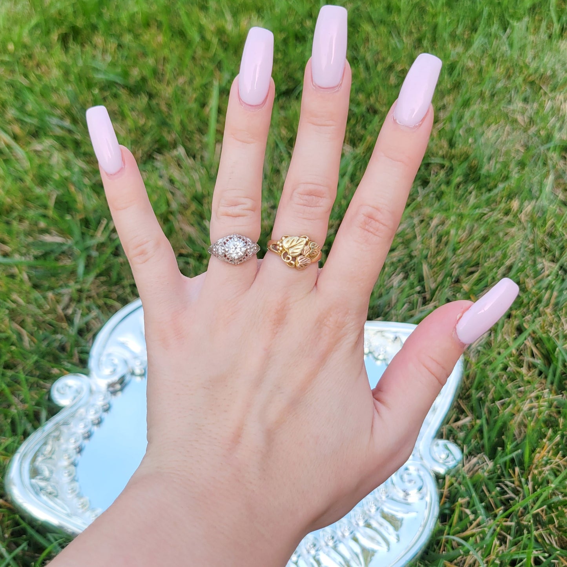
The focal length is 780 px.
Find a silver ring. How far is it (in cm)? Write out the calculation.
Location: (234, 249)
Edges: (208, 249), (259, 248)
Apparent size = √((259 - 208)² + (249 - 248)²) = 51 px
Real size ≈ 1.8 cm
Distance from the camera = focal length · real size / apparent size = 780 · 1.8 / 51 = 27.5 cm
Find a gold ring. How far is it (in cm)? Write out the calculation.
Location: (296, 250)
Edges: (267, 244), (320, 256)
Apparent size = √((320 - 267)² + (256 - 244)²) = 54 px
Real size ≈ 1.9 cm
Distance from the camera = focal length · real size / apparent size = 780 · 1.9 / 54 = 27.4 cm
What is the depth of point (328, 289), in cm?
27.8
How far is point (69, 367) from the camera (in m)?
0.326
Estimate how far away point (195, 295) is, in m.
0.289
